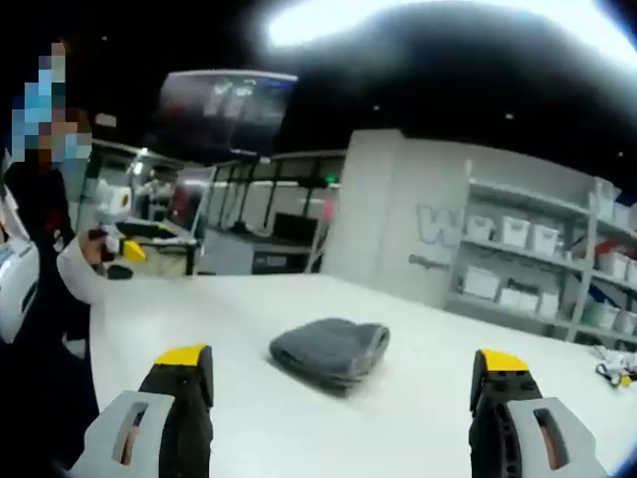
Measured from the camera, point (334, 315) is 0.668 m away.
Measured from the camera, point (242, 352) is 0.364 m away.
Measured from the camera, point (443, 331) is 0.649 m away.
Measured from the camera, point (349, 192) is 2.949 m away.
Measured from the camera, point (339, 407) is 0.264 m away.
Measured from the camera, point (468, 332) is 0.651 m away.
